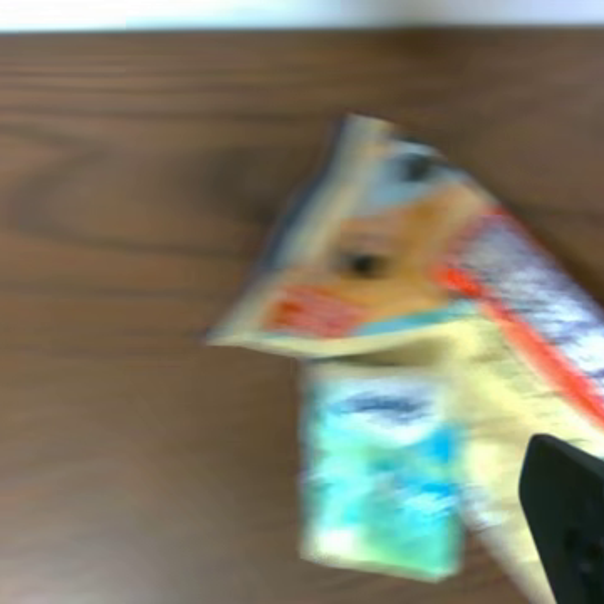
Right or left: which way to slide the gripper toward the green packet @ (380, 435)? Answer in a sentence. In this image, the green packet @ (380, 435) sits on the gripper's right.
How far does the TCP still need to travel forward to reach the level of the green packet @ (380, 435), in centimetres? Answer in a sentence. Looking down the gripper's axis, the fingertips are behind the green packet @ (380, 435) by 12.2 centimetres.
